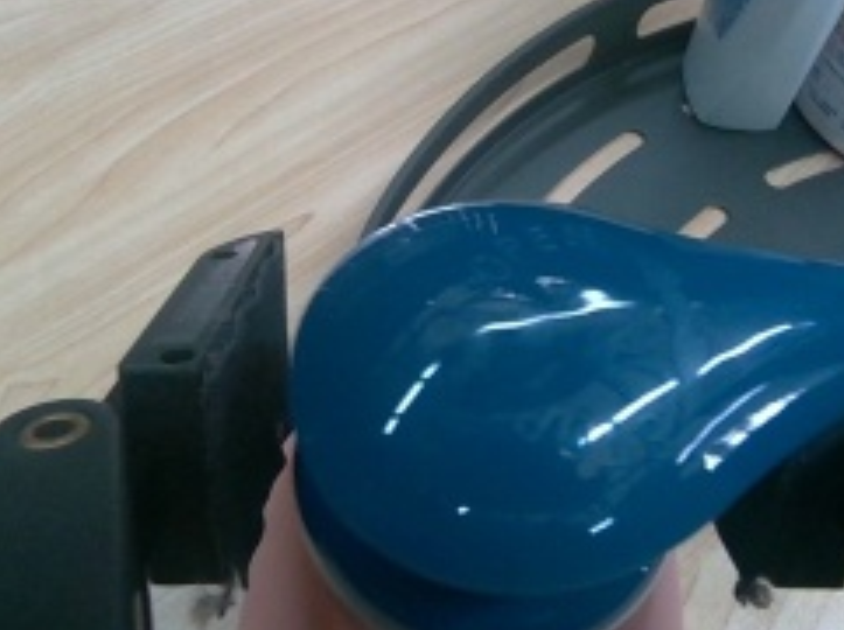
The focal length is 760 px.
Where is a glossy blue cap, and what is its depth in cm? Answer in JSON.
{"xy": [569, 365], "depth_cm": 7.1}
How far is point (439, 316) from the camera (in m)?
0.075
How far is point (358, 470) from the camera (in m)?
0.070
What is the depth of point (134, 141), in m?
0.272
